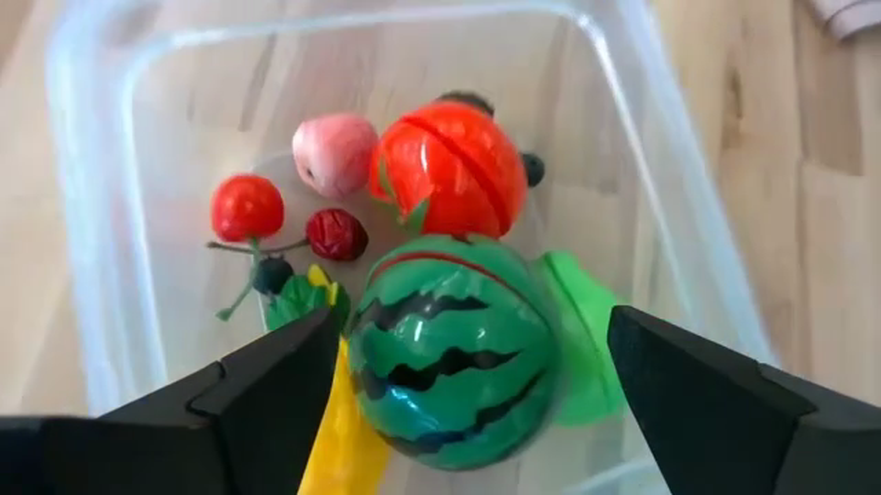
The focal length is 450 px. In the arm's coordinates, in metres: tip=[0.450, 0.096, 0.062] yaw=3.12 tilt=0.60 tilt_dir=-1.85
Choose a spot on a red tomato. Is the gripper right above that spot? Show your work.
Red tomato: at (448, 168)
Where the gripper would land: (485, 329)
Gap right in the image ≈ -0.004 m
Gap up in the image ≈ 0.053 m
Image right, in the arm's axes = (cos(yaw), sin(yaw)) = (cos(3.12), sin(3.12)) = (-1.000, 0.022)
Image up, in the arm's axes = (-sin(yaw), cos(yaw)) = (-0.022, -1.000)
Move = gap right × image right + gap up × image up = -0.004 × (-1.000, 0.022) + 0.053 × (-0.022, -1.000) = (0.003, -0.053) m
New position = tip + move = (0.450, 0.096) + (0.003, -0.053) = (0.453, 0.043) m
Length of the move = √(0.003² + (-0.053)²) = 0.053 m
Lined up (within 0.02 m)? 0.053 ≥ 0.02, so no
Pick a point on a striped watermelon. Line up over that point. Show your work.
Striped watermelon: at (452, 349)
Where the gripper would land: (485, 329)
Gap right in the image ≈ -0.009 m
Gap up in the image ≈ -0.005 m
Image right, in the arm's axes = (cos(yaw), sin(yaw)) = (cos(3.12), sin(3.12)) = (-1.000, 0.022)
Image up, in the arm's axes = (-sin(yaw), cos(yaw)) = (-0.022, -1.000)
Move = gap right × image right + gap up × image up = -0.009 × (-1.000, 0.022) + (-0.005) × (-0.022, -1.000) = (0.009, 0.005) m
New position = tip + move = (0.450, 0.096) + (0.009, 0.005) = (0.459, 0.101) m
Length of the move = √(0.009² + 0.005²) = 0.010 m
Lined up already (within 0.02 m)? 0.010 < 0.02, so yes
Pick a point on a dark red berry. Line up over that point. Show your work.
Dark red berry: at (337, 235)
Where the gripper would land: (485, 329)
Gap right in the image ≈ -0.041 m
Gap up in the image ≈ 0.038 m
Image right, in the arm's axes = (cos(yaw), sin(yaw)) = (cos(3.12), sin(3.12)) = (-1.000, 0.022)
Image up, in the arm's axes = (-sin(yaw), cos(yaw)) = (-0.022, -1.000)
Move = gap right × image right + gap up × image up = -0.041 × (-1.000, 0.022) + 0.038 × (-0.022, -1.000) = (0.040, -0.039) m
New position = tip + move = (0.450, 0.096) + (0.040, -0.039) = (0.490, 0.057) m
Length of the move = √(0.040² + (-0.039)²) = 0.056 m
Lined up already (within 0.02 m)? 0.056 ≥ 0.02, so no
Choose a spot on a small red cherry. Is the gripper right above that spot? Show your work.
Small red cherry: at (247, 208)
Where the gripper would land: (485, 329)
Gap right in the image ≈ -0.071 m
Gap up in the image ≈ 0.043 m
Image right, in the arm's axes = (cos(yaw), sin(yaw)) = (cos(3.12), sin(3.12)) = (-1.000, 0.022)
Image up, in the arm's axes = (-sin(yaw), cos(yaw)) = (-0.022, -1.000)
Move = gap right × image right + gap up × image up = -0.071 × (-1.000, 0.022) + 0.043 × (-0.022, -1.000) = (0.070, -0.045) m
New position = tip + move = (0.450, 0.096) + (0.070, -0.045) = (0.520, 0.051) m
Length of the move = √(0.070² + (-0.045)²) = 0.083 m
Lined up (within 0.02 m)? 0.083 ≥ 0.02, so no
